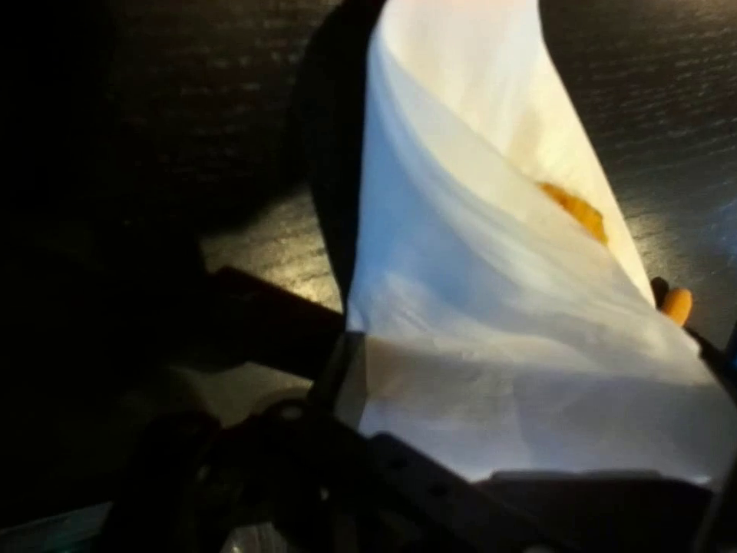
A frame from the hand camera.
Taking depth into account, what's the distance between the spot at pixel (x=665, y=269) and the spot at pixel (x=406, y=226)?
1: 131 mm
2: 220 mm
1

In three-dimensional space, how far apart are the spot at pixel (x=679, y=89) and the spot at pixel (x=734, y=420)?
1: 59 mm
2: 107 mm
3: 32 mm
2

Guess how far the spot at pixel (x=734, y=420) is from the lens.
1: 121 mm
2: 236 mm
1

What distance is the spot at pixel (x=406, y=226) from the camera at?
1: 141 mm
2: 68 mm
1

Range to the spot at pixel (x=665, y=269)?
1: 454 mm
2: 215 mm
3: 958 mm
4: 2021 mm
2

